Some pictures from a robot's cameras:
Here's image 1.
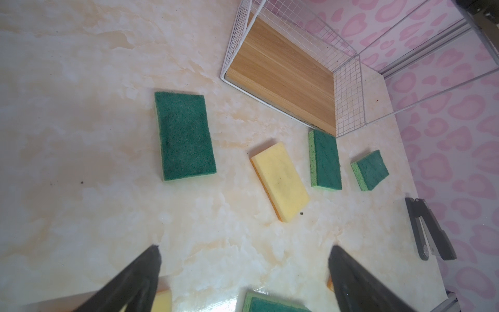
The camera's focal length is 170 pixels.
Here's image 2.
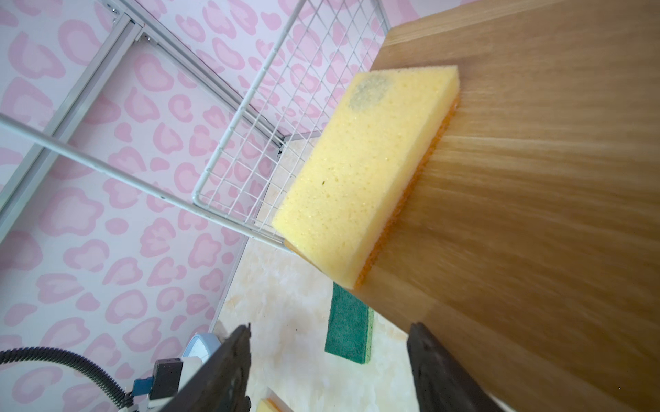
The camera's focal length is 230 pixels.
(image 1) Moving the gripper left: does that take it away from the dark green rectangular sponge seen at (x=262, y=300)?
yes
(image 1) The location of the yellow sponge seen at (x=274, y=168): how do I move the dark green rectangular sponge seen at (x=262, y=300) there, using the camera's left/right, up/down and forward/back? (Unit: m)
0.027 right; 0.163 up; 0.062 forward
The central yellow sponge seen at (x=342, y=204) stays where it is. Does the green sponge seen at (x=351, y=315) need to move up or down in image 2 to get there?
up
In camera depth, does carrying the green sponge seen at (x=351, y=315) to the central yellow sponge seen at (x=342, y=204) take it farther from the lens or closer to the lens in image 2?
closer
